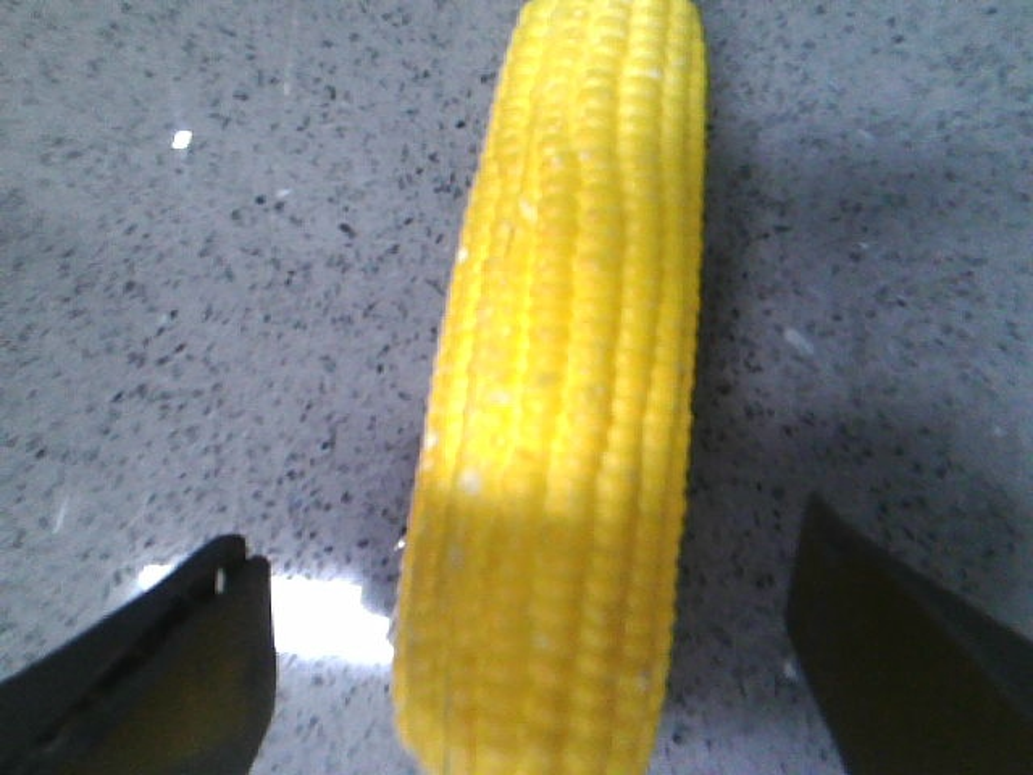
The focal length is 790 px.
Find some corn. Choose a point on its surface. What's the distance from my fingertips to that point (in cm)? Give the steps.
Where the fingertips would meet: at (531, 587), depth ≈ 11.7 cm
Corn: at (536, 609), depth ≈ 13.3 cm
Forward = object depth - fingertip depth = 13.3 - 11.7 = 1.6 cm
Right of the fingertips ≈ 0.1 cm
Down from the fingertips ≈ 0.8 cm
Distance = sqrt(forward^2 + right^2 + down^2) = sqrt(1.6^2 + 0.1^2 + 0.8^2) = 1.8 cm
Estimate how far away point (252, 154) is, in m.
0.19
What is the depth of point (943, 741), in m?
0.08
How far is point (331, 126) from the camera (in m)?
0.19
